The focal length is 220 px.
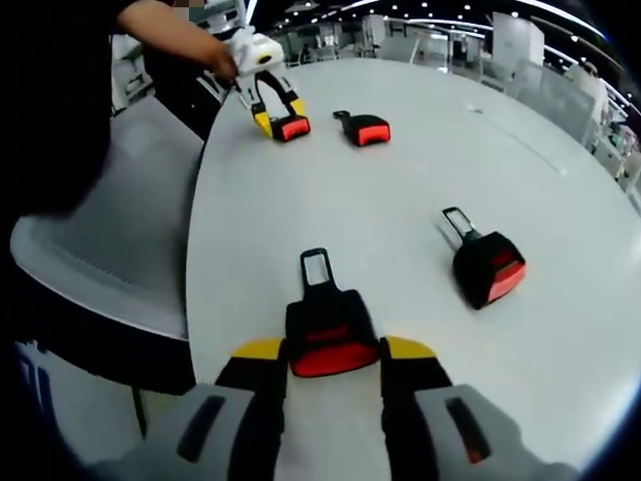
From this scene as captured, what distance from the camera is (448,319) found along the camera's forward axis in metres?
0.122

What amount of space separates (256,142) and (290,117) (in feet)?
0.233

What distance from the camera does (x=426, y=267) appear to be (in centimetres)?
14.9

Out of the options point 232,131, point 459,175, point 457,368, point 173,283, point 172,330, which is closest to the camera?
point 457,368

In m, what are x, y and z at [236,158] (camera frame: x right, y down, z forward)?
(-0.132, -0.128, 0.306)

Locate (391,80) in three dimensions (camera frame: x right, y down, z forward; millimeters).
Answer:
(235, -537, 553)

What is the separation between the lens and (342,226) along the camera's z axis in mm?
186

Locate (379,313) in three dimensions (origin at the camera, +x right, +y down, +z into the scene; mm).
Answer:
(39, 49, 135)

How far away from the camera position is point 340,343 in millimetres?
103

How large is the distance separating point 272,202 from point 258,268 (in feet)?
0.259

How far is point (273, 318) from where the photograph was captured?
144 millimetres

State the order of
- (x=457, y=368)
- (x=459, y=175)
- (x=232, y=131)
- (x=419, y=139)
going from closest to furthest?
(x=457, y=368)
(x=459, y=175)
(x=419, y=139)
(x=232, y=131)

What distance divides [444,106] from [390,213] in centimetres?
39.5

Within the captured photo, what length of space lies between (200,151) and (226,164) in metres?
0.154

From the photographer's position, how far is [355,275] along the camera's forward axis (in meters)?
0.155

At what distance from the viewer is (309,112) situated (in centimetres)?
38.8

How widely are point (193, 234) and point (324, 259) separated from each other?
0.154 meters

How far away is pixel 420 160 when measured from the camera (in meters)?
0.232

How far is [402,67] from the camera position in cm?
79.9

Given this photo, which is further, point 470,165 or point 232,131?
point 232,131

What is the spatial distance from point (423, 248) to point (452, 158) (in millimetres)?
160

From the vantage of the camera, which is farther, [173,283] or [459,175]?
[459,175]

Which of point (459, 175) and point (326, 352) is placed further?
point (459, 175)
